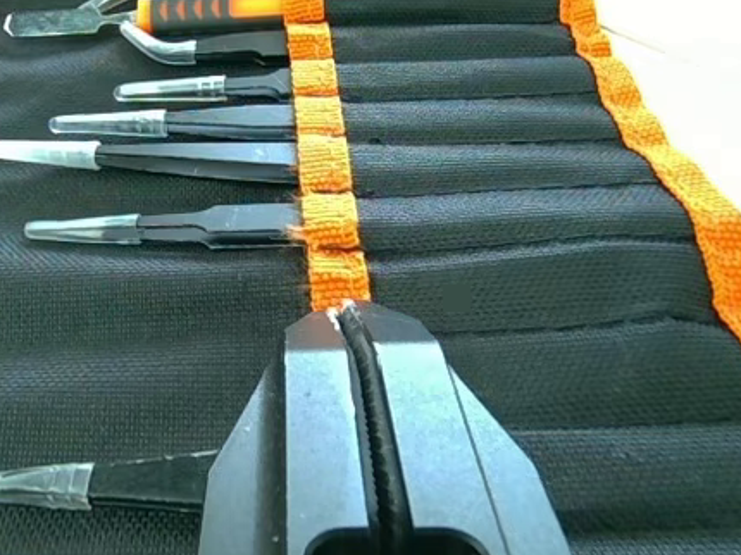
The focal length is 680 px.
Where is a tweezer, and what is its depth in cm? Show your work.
Pixel: (264, 121)
Endpoints: (49, 123), (293, 123)
Apparent span = 293 - 49 = 244 px
Real span ~ 5.6 cm
Depth = focal length * real span / apparent span = 680 * 5.6 / 244 = 15.6 cm
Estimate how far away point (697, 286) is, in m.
0.116
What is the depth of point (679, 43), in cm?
15.9
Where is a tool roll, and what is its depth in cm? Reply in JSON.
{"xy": [490, 190], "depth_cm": 13.4}
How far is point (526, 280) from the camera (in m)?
0.118
